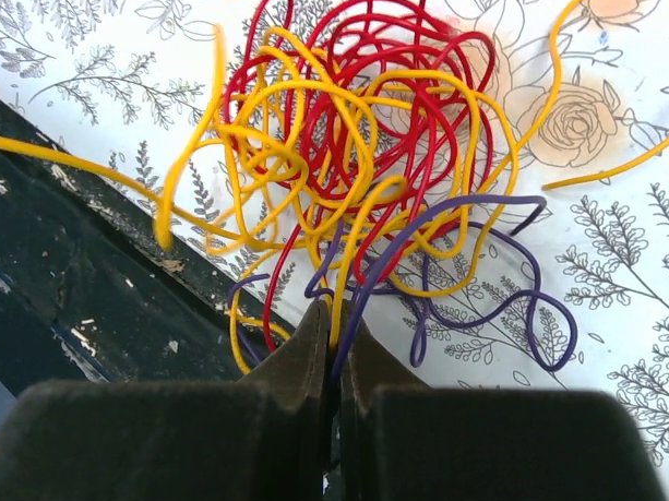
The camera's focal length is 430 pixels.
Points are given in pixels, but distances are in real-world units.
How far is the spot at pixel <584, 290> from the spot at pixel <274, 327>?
11.6 centimeters
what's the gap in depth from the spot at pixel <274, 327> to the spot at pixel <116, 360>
4.0 centimeters
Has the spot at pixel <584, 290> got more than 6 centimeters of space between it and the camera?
Yes
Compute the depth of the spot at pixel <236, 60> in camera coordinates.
18.0 centimeters
